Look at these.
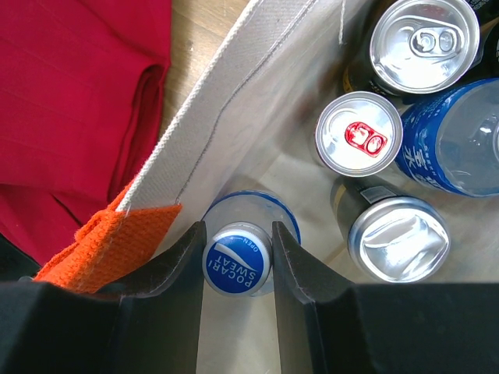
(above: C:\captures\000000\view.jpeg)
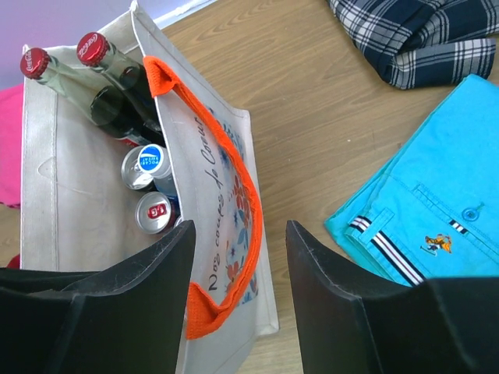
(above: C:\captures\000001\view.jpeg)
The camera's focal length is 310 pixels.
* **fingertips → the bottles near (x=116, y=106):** 0.257 metres
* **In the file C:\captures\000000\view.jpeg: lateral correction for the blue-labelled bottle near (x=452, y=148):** right by 0.105 metres
